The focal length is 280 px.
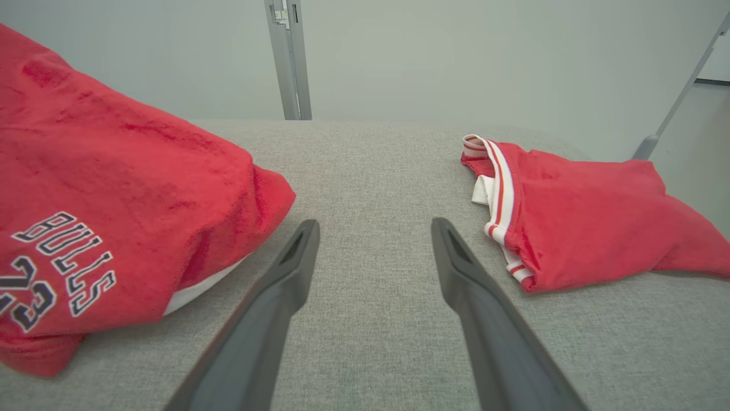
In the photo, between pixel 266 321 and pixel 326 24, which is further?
pixel 326 24

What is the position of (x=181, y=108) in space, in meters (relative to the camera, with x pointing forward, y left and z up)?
(0.696, 0.456, 0.244)

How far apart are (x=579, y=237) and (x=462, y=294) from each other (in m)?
0.181

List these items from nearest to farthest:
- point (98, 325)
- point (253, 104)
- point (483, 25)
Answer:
point (98, 325)
point (483, 25)
point (253, 104)

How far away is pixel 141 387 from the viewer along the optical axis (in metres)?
0.144

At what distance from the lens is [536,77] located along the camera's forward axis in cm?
63.6

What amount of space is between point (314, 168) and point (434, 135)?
0.564 feet

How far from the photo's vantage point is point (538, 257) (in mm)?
191

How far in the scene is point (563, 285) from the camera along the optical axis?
183 millimetres

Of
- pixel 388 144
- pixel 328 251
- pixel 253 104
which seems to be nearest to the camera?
pixel 328 251

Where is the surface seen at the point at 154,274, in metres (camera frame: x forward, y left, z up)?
(0.147, 0.111, -0.037)

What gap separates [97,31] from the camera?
1.911ft

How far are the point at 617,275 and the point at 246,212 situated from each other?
0.864 ft

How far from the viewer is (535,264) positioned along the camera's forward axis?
18.8 cm

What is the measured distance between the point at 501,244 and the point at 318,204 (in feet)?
0.517

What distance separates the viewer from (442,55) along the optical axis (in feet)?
2.013

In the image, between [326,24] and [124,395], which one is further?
[326,24]

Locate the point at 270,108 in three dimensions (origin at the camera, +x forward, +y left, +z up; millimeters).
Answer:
(701, 230, 243)

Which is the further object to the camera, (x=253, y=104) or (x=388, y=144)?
(x=253, y=104)

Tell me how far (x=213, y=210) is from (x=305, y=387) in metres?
0.112

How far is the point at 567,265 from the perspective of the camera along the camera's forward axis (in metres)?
0.187

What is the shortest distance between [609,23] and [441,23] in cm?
35.9

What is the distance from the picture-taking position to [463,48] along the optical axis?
1.985 ft
